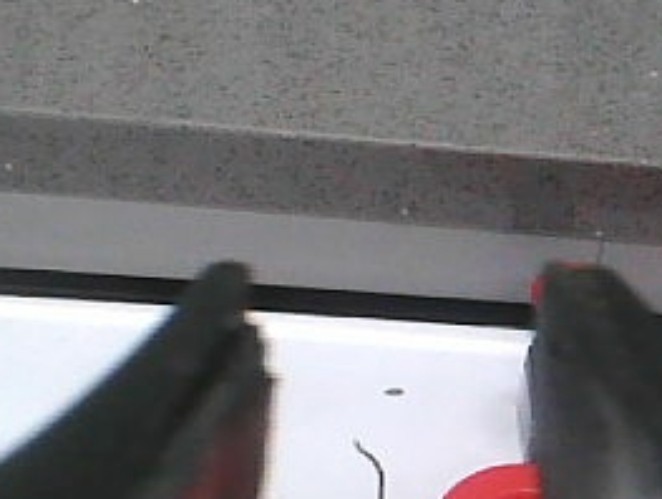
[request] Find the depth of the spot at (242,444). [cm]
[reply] The depth is 10.5 cm.
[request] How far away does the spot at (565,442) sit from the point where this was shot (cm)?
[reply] The spot at (565,442) sits about 11.0 cm away.
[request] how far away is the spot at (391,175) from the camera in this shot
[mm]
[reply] Approximately 530 mm.
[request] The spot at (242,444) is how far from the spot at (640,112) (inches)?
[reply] Around 18.9 in.
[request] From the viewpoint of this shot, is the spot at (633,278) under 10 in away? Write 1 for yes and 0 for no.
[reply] 0
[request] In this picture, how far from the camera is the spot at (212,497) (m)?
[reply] About 0.095 m.
